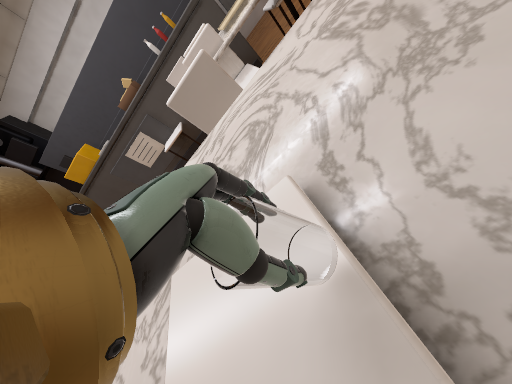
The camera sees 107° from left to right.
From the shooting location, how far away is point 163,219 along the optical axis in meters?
0.063

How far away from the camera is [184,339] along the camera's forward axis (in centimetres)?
30.0

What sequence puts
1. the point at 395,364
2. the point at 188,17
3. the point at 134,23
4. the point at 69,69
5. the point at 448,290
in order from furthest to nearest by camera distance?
the point at 69,69, the point at 134,23, the point at 188,17, the point at 448,290, the point at 395,364

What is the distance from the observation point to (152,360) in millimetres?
460

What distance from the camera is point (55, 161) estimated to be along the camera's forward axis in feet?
11.574

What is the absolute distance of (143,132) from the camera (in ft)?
9.669

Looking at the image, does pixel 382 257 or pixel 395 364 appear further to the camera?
pixel 382 257

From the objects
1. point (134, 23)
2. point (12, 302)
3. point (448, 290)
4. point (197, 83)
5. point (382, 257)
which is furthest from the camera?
point (134, 23)

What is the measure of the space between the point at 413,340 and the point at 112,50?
13.807 feet

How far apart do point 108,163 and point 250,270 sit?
388.7 centimetres

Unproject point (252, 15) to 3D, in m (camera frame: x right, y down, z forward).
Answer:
(-0.074, -3.739, 4.019)

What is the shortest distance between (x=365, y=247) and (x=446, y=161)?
0.138m

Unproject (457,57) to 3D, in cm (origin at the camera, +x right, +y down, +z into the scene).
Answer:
(27.9, -18.6, 26.3)

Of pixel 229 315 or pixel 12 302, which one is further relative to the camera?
pixel 229 315

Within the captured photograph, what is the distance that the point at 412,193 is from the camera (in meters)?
0.234

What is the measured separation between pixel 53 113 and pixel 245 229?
6.062m

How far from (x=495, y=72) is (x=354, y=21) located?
36.0 cm

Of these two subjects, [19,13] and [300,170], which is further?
[19,13]

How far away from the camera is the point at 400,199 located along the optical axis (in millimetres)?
240

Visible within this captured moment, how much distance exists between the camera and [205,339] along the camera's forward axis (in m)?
0.274

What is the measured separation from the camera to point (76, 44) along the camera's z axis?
3525mm

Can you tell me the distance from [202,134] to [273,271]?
342.7 centimetres

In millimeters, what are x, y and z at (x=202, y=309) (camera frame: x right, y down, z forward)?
(-87, 190, 307)
